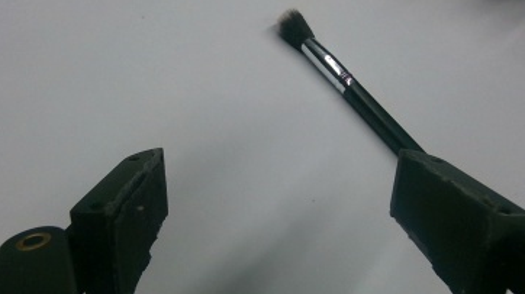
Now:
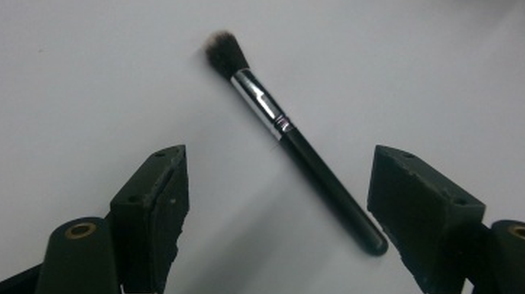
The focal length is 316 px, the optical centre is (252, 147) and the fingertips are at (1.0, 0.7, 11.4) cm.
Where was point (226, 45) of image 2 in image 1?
[298, 19]
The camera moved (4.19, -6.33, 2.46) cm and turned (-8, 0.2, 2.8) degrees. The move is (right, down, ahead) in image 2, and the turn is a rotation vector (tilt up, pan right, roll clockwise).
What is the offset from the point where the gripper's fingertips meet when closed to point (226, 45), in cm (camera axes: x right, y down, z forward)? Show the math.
Match in image 1: (298, 19)
Lens distortion: small
Without the rotation = (298, 19) rotated by (8, -0.2, -2.8) degrees = (292, -38)
Parallax in y = -38 - 45 = -83 px
Pixels from centre = -38 - 147 = -185 px
Depth = (focal length * move down - pixels from centre * move ahead) / parallax = (316 * (-6.33) - (-185) * 2.46) / (-83) = (-2000.28 - (-455.1)) / (-83) = -1545.18 / (-83) = 18.6 cm
Right of the camera = (x - centre x) * depth / focal length = (226 - 252) * 18.6 / 316 = -1.5 cm
Down from the camera = (y - centre y) * depth / focal length = (45 - 147) * 18.6 / 316 = -6.0 cm
Offset = (right, down, depth) - fingertips = (-1.5, -6.0, 18.6) - (1.0, 0.7, 11.4) = (-2.5, -6.7, 7.2) cm
Between the fingers? no
